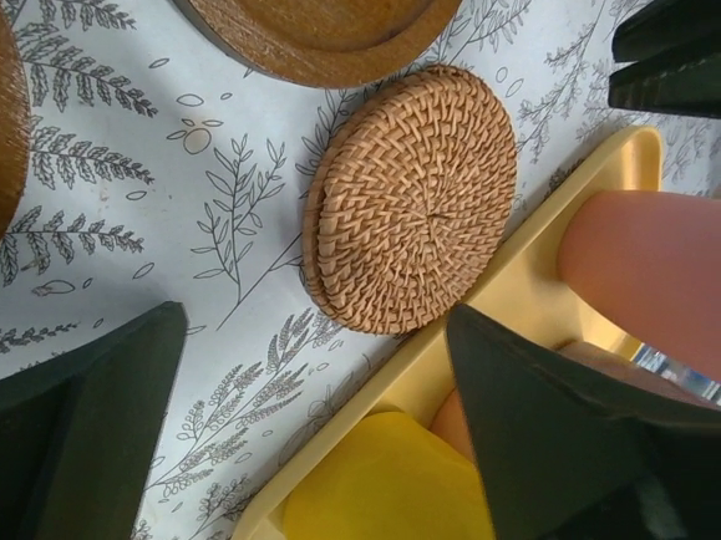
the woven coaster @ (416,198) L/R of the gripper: Right
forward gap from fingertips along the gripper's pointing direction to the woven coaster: 42 mm
